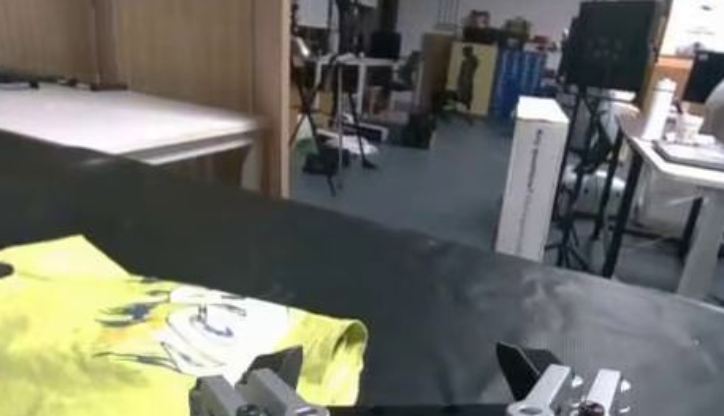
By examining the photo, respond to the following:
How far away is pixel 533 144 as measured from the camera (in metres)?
1.172

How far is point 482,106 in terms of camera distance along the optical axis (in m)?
6.214

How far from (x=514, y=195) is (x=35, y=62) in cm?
179.1

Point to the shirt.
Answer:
(59,369)

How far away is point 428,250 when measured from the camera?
0.604 metres

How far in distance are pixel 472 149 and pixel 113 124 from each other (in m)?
4.509

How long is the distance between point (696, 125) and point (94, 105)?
173.7 cm

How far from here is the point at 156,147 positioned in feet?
3.472

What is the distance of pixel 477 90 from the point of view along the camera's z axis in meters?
6.176

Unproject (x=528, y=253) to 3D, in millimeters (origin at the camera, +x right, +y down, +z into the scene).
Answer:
(400, 111, 1238)

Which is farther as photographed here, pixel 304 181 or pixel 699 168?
pixel 304 181

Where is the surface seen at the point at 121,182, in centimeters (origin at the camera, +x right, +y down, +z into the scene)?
(-33.6, -3.4, 73.8)

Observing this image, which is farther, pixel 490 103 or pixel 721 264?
pixel 490 103

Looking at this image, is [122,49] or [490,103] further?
[490,103]

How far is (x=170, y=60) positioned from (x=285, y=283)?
1409 millimetres

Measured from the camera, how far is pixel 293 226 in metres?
0.632

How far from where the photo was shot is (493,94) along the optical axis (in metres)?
6.137

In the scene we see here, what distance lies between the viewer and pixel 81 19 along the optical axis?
2.054 meters
